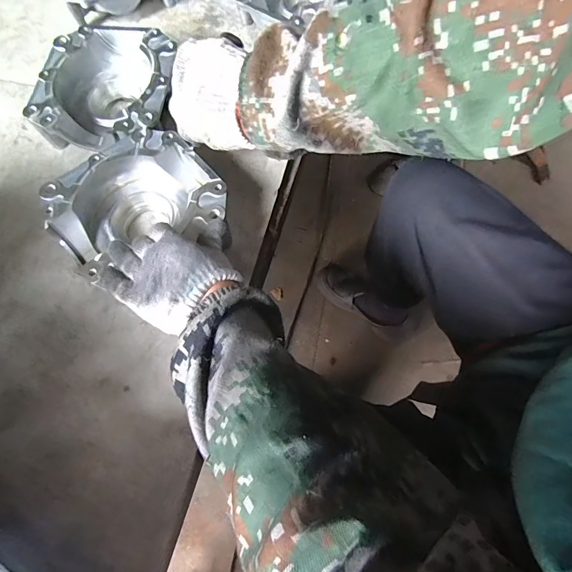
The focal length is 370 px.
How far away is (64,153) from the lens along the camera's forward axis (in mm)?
523

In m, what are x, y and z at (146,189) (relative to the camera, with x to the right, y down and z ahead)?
(-0.175, -0.121, 0.462)

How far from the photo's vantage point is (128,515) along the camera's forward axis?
346mm

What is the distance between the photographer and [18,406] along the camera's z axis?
0.387m

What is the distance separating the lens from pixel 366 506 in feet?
0.656

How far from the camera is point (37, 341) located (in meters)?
0.413

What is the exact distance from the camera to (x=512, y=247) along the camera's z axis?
37.9 centimetres

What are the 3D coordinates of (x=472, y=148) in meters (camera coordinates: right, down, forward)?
(0.140, -0.103, 0.277)

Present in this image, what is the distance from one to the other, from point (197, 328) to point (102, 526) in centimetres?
22.9

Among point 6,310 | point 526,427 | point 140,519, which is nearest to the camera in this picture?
point 526,427

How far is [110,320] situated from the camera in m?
0.422

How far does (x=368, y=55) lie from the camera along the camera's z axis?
26.3 centimetres

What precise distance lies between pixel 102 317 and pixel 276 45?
1.088 ft

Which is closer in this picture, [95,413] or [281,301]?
[95,413]

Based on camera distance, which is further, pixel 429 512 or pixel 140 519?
pixel 140 519

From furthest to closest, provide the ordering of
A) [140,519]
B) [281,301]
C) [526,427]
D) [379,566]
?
1. [281,301]
2. [140,519]
3. [526,427]
4. [379,566]

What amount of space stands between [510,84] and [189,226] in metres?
0.301

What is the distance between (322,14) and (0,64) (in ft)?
1.976

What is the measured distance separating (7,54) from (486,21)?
28.10 inches

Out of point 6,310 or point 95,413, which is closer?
point 95,413

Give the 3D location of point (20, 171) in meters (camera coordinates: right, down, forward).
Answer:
(-0.367, -0.159, 0.510)

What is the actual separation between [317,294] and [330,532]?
734 millimetres

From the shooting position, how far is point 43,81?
1.590ft
